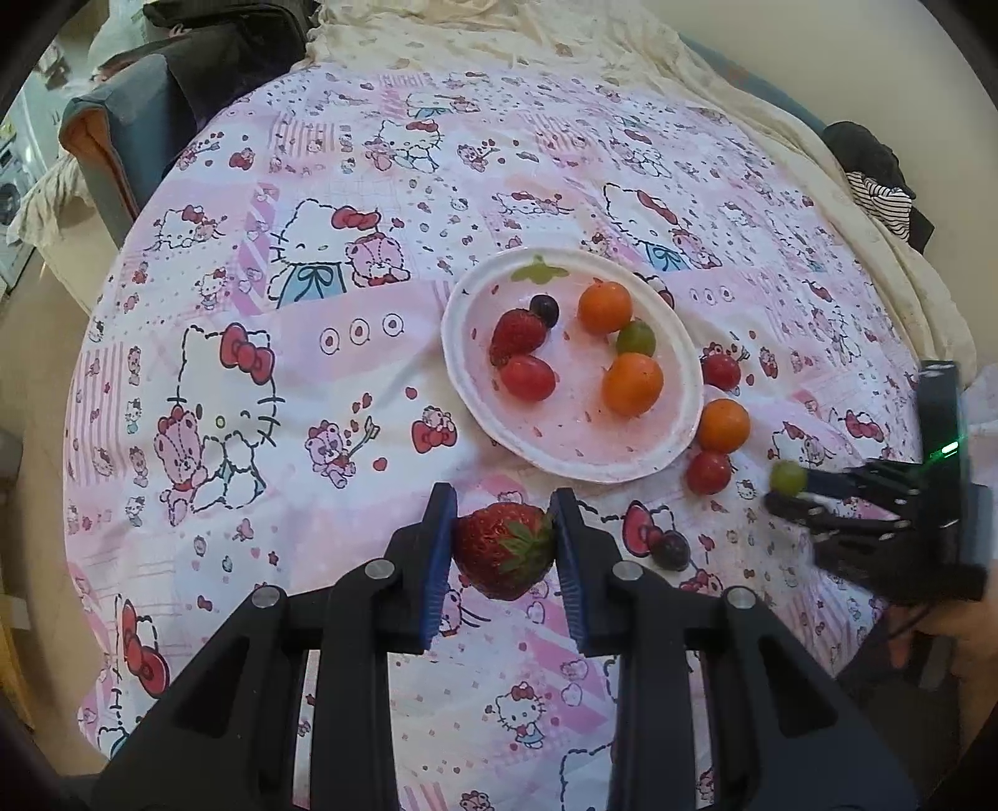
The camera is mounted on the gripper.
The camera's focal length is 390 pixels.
- Do you know how wide the red tomato seen at column 528, row 378 is?
- 1.3 inches
- Calculate the distance from the red tomato seen at column 528, row 378 to the cherry tomato seen at column 708, row 474.
- 5.6 inches
- Let me know the depth of the red tomato seen at column 528, row 378.
- 9.7 inches
- Given the strawberry seen at column 504, row 544 and the cherry tomato seen at column 708, row 474, return the one closer to the camera.
- The strawberry
